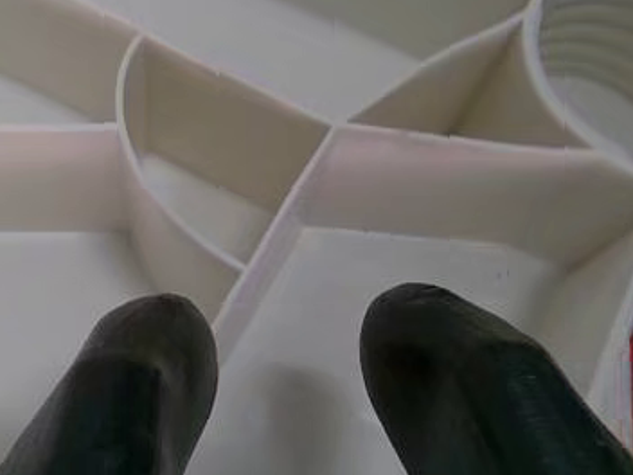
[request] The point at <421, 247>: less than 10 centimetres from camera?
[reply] No
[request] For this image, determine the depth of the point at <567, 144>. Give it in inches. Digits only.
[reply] 4.9
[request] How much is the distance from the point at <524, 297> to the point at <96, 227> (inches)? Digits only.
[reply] 3.1
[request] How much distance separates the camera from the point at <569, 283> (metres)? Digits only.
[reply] 0.139
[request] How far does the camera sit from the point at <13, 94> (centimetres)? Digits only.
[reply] 14.5
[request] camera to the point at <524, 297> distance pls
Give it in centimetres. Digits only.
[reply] 13.8
